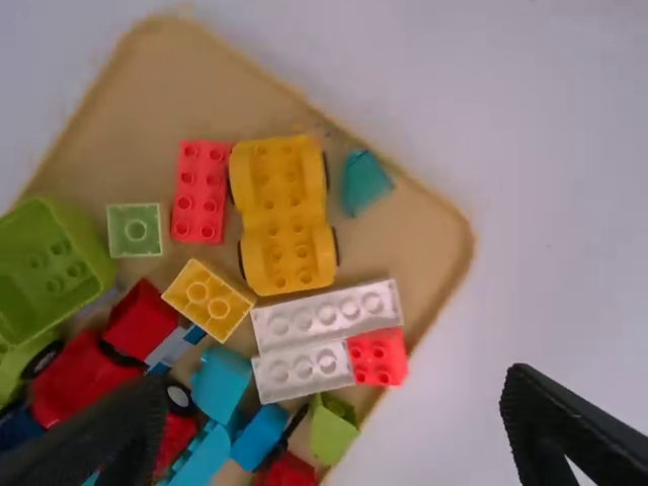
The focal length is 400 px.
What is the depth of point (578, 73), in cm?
28.7
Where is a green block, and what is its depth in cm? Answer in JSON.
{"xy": [52, 267], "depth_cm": 24.6}
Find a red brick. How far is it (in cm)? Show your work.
Position in the image: (200, 191)
Edge pixels: (196, 243), (206, 140)
Apparent size = sqrt((206 - 196)^2 + (243 - 140)^2) = 103 px
Actual size: about 6.8 cm
Depth = focal length * actual size / apparent size = 400 * 6.8 / 103 = 26.4 cm
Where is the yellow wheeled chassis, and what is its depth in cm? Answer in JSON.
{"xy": [284, 216], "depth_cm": 25.4}
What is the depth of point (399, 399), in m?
0.290
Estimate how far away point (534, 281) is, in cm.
29.1
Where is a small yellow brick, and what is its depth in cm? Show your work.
Position in the image: (210, 300)
Edge pixels: (178, 275), (240, 322)
Apparent size = sqrt((240 - 178)^2 + (322 - 275)^2) = 78 px
Actual size: about 5.0 cm
Depth = focal length * actual size / apparent size = 400 * 5.0 / 78 = 25.6 cm
